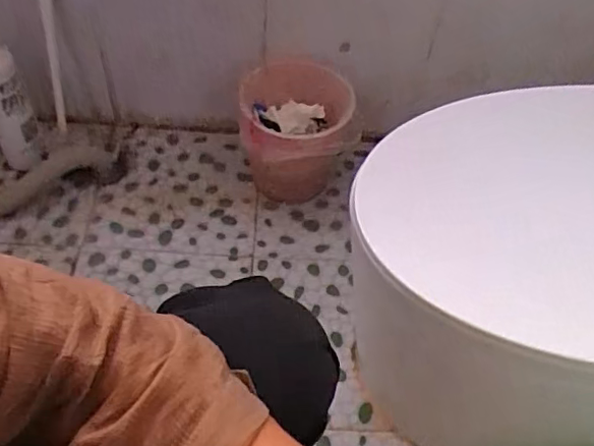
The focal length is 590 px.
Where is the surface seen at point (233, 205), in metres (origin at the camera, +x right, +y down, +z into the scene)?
(-0.126, -0.035, 1.156)

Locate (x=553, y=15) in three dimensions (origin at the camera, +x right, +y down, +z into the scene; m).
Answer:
(0.493, -0.397, 1.124)

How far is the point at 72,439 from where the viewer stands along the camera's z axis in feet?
1.037

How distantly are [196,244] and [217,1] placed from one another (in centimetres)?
51.0

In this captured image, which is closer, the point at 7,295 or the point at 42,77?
the point at 7,295

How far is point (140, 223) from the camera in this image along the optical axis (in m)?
1.095

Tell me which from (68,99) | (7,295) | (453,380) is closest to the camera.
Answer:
(7,295)

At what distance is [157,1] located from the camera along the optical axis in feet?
3.993

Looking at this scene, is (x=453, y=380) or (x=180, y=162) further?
(x=180, y=162)

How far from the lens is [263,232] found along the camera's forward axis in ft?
3.696

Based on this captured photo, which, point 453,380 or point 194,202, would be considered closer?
point 453,380

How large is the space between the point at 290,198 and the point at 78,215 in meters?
0.408

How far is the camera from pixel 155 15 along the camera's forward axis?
48.35 inches

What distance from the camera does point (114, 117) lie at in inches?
48.17

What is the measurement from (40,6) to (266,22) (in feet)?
1.442

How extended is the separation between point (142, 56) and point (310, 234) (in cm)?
52.2

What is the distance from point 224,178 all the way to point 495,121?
0.641 meters

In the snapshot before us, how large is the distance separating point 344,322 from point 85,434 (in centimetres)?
71.2

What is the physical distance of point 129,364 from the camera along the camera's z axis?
330mm

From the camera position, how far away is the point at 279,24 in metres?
1.277

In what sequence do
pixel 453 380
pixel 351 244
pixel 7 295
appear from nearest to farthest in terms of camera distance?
pixel 7 295, pixel 453 380, pixel 351 244

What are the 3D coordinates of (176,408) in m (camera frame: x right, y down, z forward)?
(-0.066, 0.102, 0.323)

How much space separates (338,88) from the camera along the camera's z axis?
1.112 metres
